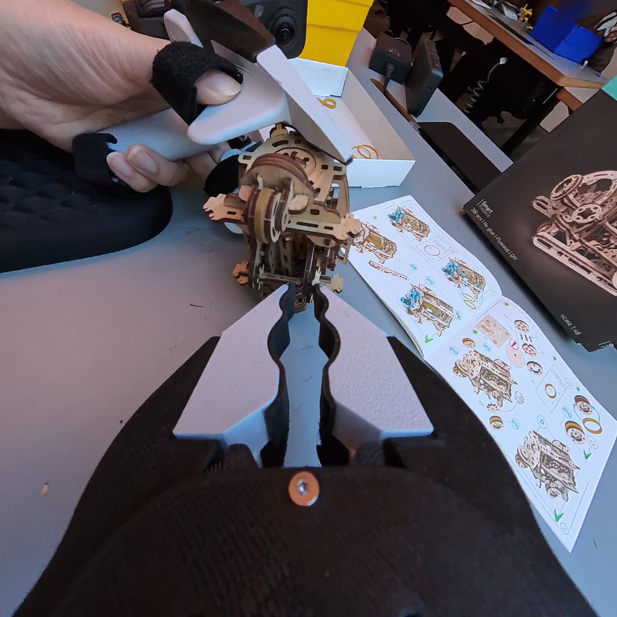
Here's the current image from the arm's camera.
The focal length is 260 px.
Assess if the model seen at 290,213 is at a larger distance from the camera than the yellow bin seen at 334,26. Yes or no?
no
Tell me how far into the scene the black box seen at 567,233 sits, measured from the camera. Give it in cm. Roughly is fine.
25 cm
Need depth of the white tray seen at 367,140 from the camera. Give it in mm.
341 mm
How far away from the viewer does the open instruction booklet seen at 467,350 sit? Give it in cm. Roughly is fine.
22 cm
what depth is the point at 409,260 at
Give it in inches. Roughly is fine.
10 in
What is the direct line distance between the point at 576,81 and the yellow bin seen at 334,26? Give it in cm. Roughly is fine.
149 cm
